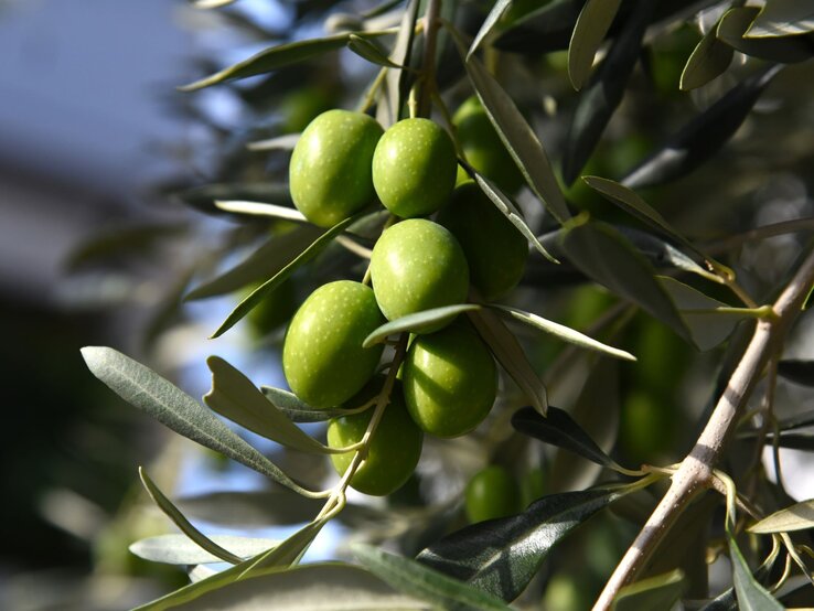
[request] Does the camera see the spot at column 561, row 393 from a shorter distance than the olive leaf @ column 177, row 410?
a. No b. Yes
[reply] a. No
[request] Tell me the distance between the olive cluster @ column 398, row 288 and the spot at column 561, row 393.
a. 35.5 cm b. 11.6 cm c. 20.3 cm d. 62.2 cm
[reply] b. 11.6 cm
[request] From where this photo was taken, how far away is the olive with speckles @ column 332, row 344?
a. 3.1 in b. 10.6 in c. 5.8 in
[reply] b. 10.6 in
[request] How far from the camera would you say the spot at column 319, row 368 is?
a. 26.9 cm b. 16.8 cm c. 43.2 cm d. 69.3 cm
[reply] a. 26.9 cm
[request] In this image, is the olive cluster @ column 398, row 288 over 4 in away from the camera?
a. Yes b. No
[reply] a. Yes
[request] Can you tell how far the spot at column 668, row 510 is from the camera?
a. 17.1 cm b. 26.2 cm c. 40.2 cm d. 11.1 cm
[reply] b. 26.2 cm
